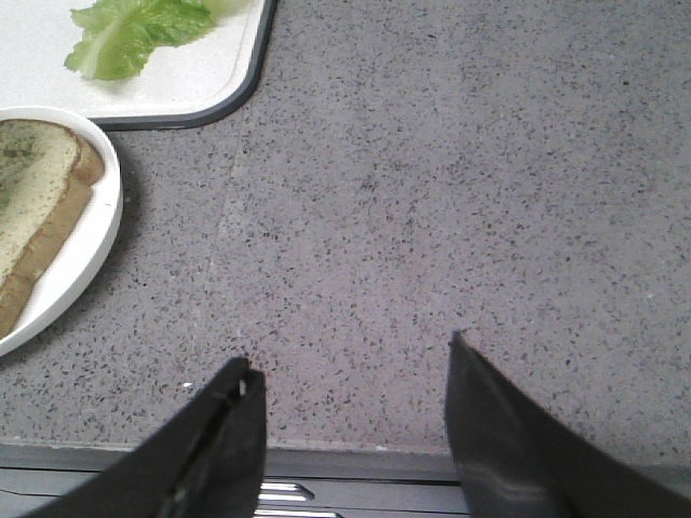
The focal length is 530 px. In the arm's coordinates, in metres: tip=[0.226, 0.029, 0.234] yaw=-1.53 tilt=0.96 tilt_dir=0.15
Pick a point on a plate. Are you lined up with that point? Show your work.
Plate: at (80, 258)
Going straight down, the gripper lands at: (402, 495)
Error right in the picture ≈ -0.166 m
Error up in the picture ≈ 0.122 m
Picture right, in the arm's axes = (cos(yaw), sin(yaw)) = (cos(-1.53), sin(-1.53)) = (0.041, -0.999)
Picture up, in the arm's axes = (-sin(yaw), cos(yaw)) = (0.999, 0.041)
Move = error right × picture right + error up × picture up = -0.166 × (0.041, -0.999) + 0.122 × (0.999, 0.041) = (0.115, 0.171) m
New position = tip + move = (0.226, 0.029) + (0.115, 0.171) = (0.341, 0.200) m
Distance to move = √(0.115² + 0.171²) = 0.206 m
Lined up (within 0.02 m)? 0.206 ≥ 0.02, so no
